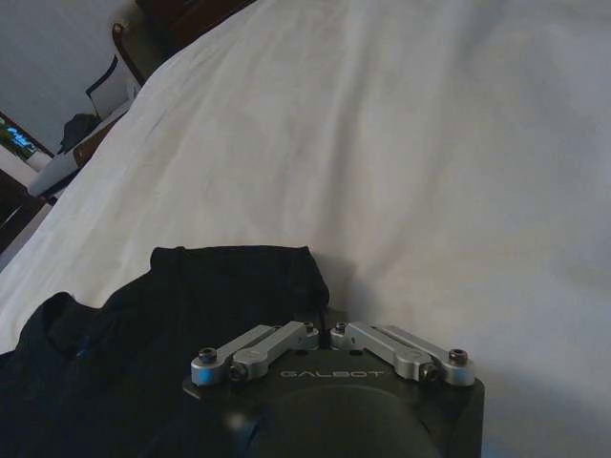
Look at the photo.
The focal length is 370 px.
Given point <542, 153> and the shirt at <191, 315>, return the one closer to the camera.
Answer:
Going with point <542, 153>.
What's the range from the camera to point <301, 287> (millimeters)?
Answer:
It's roughly 222 mm from the lens.
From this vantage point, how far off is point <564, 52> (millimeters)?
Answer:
I'd estimate 217 mm.
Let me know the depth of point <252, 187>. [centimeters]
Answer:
33.1 cm, roughly.
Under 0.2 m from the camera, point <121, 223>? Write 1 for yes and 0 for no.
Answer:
0
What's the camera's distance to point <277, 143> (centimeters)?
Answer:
Roughly 36.0 cm from the viewpoint.
